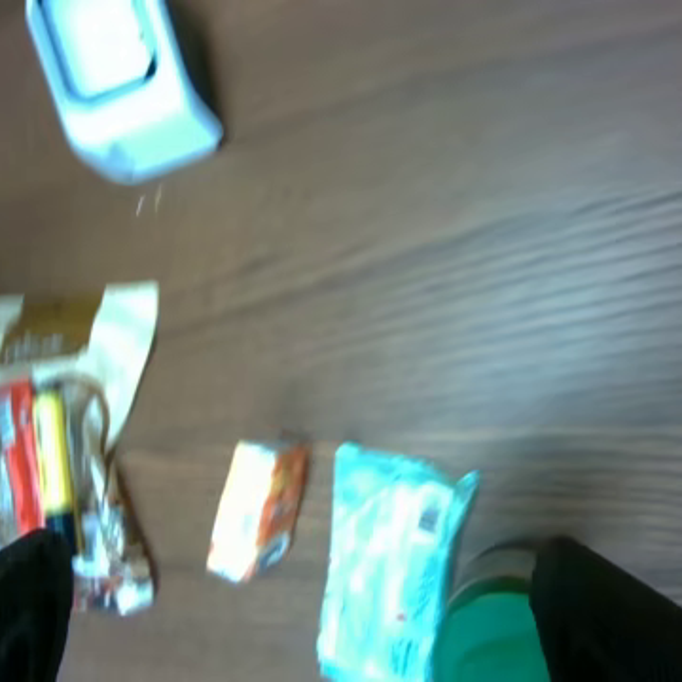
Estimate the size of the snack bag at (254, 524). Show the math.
Actual span ~ 7.6 cm
Opposite edges: (241, 581), (272, 447)
Span in the image = sqrt((272 - 241)**2 + (581 - 447)**2) = 138 px
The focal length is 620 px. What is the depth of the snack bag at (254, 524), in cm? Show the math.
Distance from the camera = focal length * actual span / span in the image = 620 * 7.6 / 138 = 34.1 cm
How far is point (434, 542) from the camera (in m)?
0.325
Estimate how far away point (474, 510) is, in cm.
34.0
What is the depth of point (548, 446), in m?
0.329
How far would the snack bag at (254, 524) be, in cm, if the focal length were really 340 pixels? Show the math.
Distance from the camera = focal length * actual span / span in the image = 340 * 7.6 / 138 = 18.7 cm
